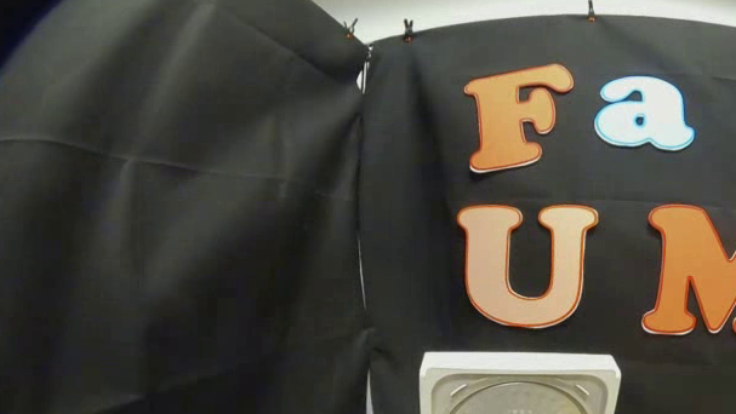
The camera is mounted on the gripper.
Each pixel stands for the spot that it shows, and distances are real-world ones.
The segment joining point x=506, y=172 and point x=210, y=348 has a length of 778 mm.
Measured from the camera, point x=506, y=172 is 902 mm away.
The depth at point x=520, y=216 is 847 mm.
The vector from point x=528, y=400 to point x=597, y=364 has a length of 98 mm.
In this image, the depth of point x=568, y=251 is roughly 756 mm.
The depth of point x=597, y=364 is 347 mm.
